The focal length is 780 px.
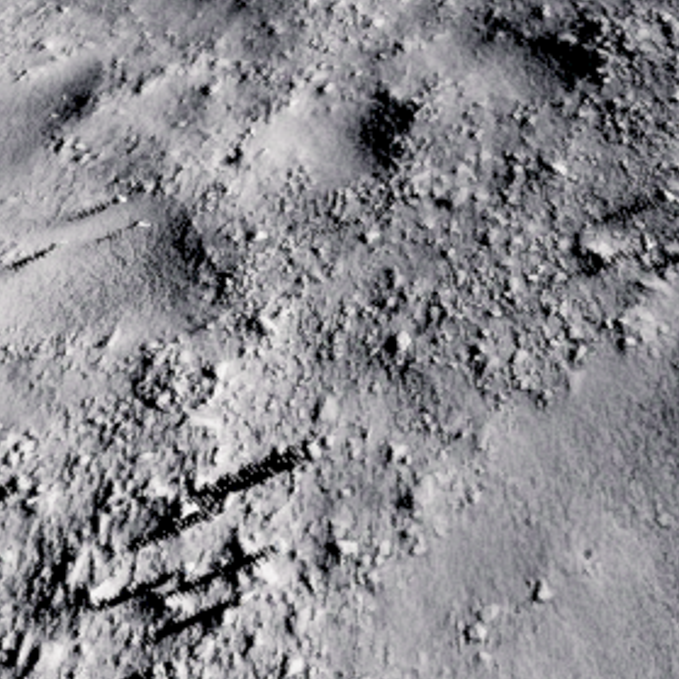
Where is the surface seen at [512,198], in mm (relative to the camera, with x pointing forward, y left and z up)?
(3312, -755, 619)

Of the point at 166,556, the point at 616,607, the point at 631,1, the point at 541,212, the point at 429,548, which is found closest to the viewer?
the point at 616,607

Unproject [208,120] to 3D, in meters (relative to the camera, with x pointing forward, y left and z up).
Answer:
(4.32, 0.70, 1.21)

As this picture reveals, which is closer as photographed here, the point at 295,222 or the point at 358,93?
the point at 295,222

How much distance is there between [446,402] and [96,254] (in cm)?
179

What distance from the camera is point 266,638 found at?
2511 mm

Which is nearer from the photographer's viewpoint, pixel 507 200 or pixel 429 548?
pixel 429 548

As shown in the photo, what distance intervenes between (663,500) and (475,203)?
154 cm

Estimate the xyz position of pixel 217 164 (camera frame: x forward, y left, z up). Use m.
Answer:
(4.01, 0.59, 0.90)

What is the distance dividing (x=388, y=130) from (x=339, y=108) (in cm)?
40

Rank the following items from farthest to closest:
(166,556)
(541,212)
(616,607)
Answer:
(541,212) → (166,556) → (616,607)

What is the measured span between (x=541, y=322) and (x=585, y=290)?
22 centimetres

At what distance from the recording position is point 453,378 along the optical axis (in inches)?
112

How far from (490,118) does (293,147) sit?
1024 millimetres

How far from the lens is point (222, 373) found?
124 inches

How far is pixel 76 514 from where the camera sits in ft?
9.49

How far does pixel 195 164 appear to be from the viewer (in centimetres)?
404

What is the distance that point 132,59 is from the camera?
16.4ft

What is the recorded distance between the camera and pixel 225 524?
2.76 meters

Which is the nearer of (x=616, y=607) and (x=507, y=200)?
(x=616, y=607)

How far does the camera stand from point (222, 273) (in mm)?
3498

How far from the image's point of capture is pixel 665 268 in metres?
2.81

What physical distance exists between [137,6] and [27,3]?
3.18 feet
